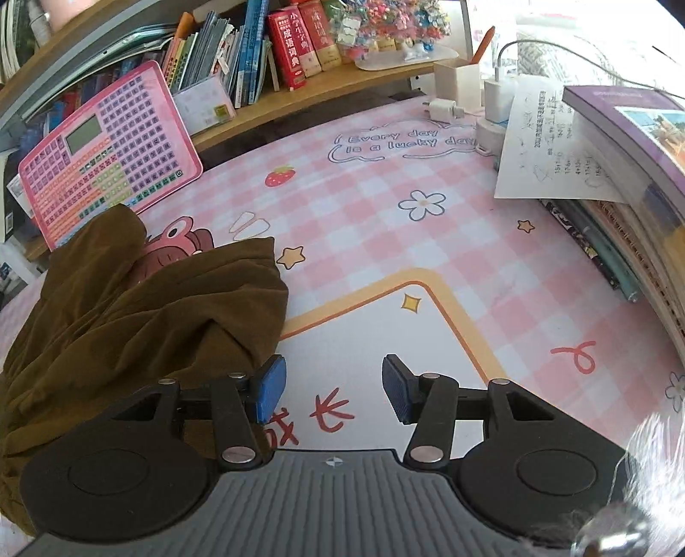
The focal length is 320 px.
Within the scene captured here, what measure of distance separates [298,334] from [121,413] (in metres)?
0.163

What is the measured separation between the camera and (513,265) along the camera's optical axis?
21.3 cm

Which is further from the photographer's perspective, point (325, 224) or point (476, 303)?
point (325, 224)

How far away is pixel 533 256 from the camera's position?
0.695 ft

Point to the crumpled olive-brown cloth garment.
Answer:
[141, 309]

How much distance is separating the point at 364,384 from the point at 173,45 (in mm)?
531

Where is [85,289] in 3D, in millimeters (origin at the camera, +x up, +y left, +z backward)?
(-4, 272, -278)

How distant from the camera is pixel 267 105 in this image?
439 mm

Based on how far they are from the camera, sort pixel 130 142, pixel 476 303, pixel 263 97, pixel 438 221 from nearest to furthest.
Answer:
pixel 476 303 < pixel 438 221 < pixel 130 142 < pixel 263 97

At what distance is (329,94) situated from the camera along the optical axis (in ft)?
1.385

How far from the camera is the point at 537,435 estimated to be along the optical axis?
55 mm

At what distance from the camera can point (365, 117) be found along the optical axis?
409 millimetres

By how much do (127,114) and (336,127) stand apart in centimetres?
31.8

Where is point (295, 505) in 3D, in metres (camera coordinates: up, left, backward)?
(-0.036, 0.006, -0.043)

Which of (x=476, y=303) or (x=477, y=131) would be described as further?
(x=477, y=131)

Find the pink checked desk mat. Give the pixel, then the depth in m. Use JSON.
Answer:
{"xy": [427, 240], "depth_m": 0.248}

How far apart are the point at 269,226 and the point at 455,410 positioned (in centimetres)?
26.8

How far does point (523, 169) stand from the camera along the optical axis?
0.222 metres

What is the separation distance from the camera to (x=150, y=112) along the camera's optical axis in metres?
0.365
